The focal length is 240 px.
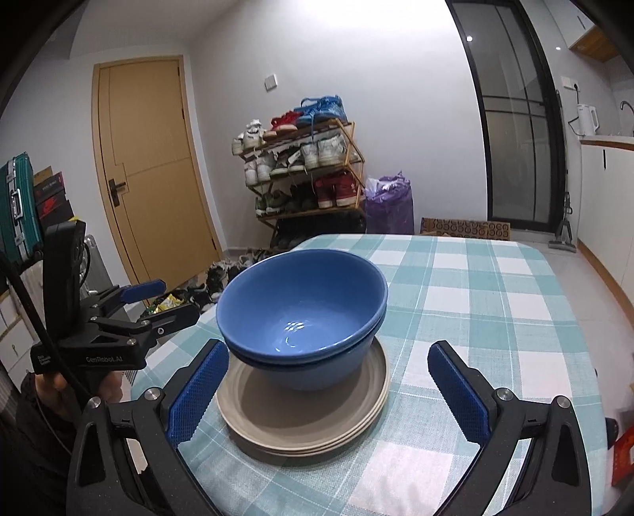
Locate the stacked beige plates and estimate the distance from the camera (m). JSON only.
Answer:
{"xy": [301, 420], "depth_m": 0.216}

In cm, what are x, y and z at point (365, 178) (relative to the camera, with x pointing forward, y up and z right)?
(127.7, 54.0, 20.9)

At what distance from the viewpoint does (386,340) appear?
12.74 inches

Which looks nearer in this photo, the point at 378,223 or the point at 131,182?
the point at 378,223

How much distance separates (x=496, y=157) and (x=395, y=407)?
1.90m

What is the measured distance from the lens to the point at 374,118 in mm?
1085

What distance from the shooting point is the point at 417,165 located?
110.7 centimetres

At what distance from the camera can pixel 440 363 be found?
0.10 meters

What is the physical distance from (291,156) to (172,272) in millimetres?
1413

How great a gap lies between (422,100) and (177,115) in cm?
197.1

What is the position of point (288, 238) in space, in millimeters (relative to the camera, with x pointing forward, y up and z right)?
(1464, 221, -246)

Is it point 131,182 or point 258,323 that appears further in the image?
point 131,182

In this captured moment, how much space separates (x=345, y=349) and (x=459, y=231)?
1.16 metres

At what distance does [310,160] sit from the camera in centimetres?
107.6

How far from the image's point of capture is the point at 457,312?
0.34 metres

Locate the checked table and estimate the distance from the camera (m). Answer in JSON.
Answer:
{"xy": [476, 318], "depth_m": 0.318}

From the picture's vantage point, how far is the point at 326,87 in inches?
43.34

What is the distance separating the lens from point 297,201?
1.30 meters
